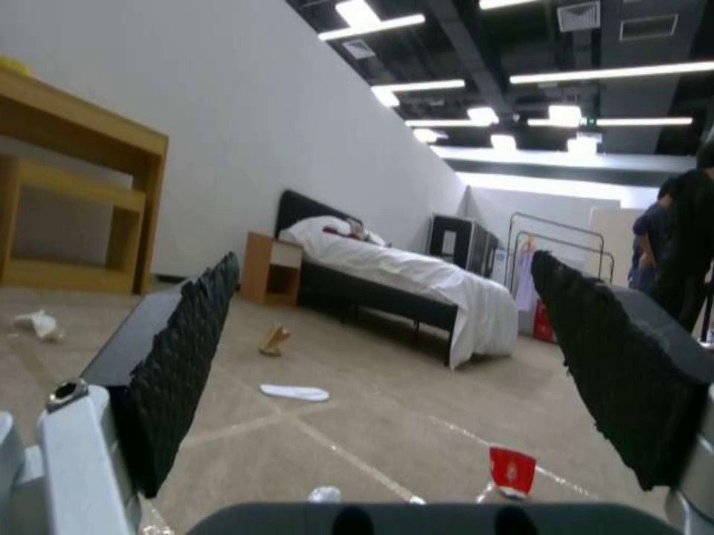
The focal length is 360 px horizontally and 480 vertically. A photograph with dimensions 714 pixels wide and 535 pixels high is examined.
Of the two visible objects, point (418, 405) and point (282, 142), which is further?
point (282, 142)

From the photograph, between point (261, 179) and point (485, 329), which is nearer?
point (485, 329)

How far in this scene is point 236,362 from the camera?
1.568 meters

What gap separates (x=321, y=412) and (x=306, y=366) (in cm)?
44.8

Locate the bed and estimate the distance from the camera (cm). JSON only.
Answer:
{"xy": [416, 287], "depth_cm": 270.3}

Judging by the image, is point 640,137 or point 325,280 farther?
point 640,137

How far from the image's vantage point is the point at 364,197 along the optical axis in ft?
15.808

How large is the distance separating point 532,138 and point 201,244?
762.2 centimetres

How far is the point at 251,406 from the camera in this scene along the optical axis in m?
1.203

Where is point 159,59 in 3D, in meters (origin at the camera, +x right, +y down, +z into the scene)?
(-1.439, -1.123, 2.611)

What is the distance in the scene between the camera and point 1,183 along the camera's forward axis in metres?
1.846

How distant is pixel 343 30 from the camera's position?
21.721ft

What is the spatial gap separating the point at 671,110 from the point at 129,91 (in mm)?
8233

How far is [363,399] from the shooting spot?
1.521m

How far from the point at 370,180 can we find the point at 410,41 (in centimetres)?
295.8

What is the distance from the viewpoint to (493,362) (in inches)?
120.38

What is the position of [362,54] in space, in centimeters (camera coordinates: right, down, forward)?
(8.0, -316.9, 724.1)

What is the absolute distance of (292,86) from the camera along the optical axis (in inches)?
143.77
